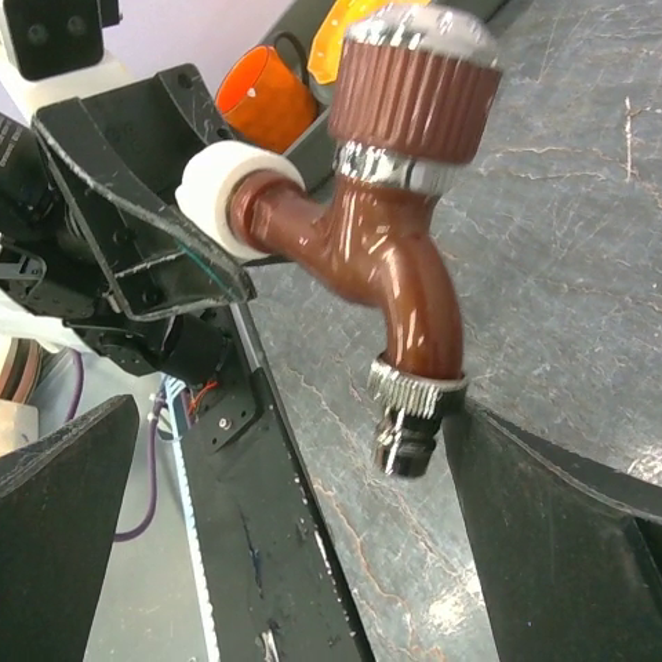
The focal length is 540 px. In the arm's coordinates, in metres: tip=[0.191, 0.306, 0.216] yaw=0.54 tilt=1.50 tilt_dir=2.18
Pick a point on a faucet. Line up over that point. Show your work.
Faucet: pixel (419, 75)
Spot straight below the gripper: (551, 540)
Offset right in the picture ≈ 0.069 m (as if seen from straight overhead; perspective puts the point's pixel left of the landing spot)
Offset up in the picture ≈ 0.041 m
Picture right, in the arm's axes = (cos(yaw), sin(yaw)) = (cos(0.54), sin(0.54)) = (0.858, 0.514)
Picture up, in the arm's axes = (-sin(yaw), cos(yaw)) = (-0.514, 0.858)
Move = offset right * picture right + offset up * picture up = 0.069 * (0.858, 0.514) + 0.041 * (-0.514, 0.858) = (0.038, 0.071) m
Goal = tip + move = (0.191, 0.306) + (0.038, 0.071) = (0.229, 0.377) m
Length of the move = sqrt(0.038^2 + 0.071^2) = 0.081 m
Lined up before the move (within 0.02 m)? 0.081 >= 0.02, so no
